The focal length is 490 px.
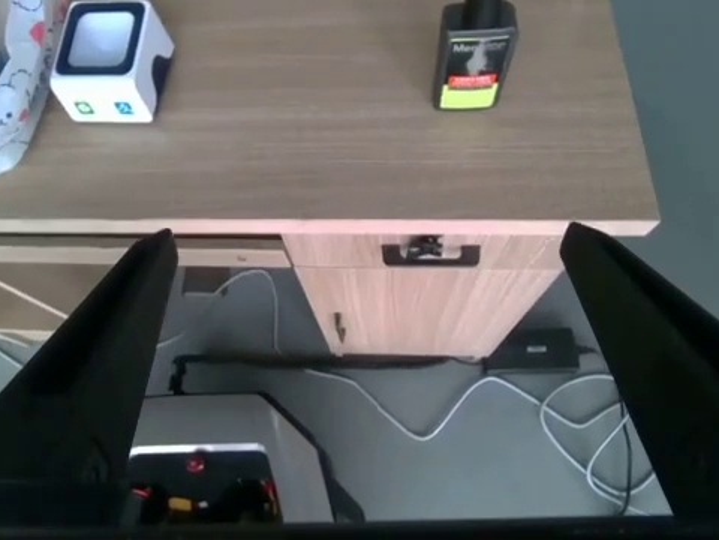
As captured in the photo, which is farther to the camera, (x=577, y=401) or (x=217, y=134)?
(x=577, y=401)

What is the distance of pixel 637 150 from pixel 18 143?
63.0 centimetres

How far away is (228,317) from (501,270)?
0.765m

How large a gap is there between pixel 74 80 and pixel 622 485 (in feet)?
3.998

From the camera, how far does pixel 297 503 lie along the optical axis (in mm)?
830

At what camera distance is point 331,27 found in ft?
1.859

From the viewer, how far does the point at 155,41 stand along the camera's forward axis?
1.681 feet

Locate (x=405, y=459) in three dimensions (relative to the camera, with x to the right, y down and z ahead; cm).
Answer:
(10.2, 42.1, 109.9)

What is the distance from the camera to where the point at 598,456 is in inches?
42.93

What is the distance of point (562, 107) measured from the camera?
51.2 centimetres

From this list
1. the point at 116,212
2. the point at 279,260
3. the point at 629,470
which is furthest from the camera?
the point at 629,470

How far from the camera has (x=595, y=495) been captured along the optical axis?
1055 millimetres

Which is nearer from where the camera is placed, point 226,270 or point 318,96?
point 318,96

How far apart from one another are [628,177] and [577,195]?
0.055m

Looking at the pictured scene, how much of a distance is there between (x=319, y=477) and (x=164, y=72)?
73.3 cm

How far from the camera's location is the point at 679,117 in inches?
56.00

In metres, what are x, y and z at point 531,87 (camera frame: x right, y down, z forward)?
(0.180, -0.191, 0.522)

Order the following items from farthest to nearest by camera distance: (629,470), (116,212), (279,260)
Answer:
(629,470) > (279,260) > (116,212)

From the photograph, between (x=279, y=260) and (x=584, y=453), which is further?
(x=584, y=453)

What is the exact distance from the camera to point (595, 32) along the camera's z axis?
21.62 inches

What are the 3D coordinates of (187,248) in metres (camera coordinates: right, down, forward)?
(-0.194, -0.025, 0.547)

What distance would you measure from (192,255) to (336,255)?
0.566 feet

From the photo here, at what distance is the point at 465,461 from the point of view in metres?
1.096
